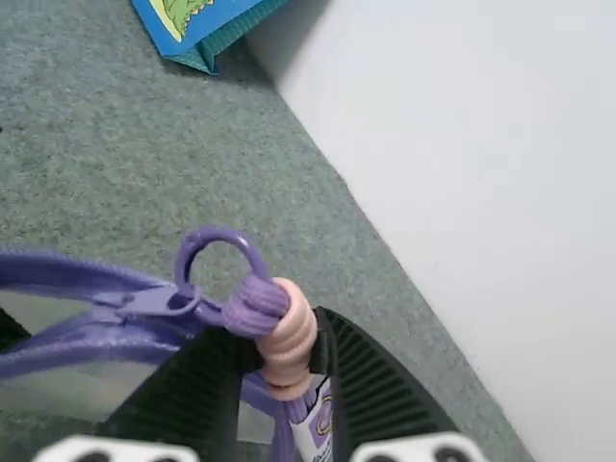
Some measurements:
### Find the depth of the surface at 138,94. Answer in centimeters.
46.4 centimetres

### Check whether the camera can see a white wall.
Yes

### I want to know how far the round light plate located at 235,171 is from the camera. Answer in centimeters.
Round light plate not visible

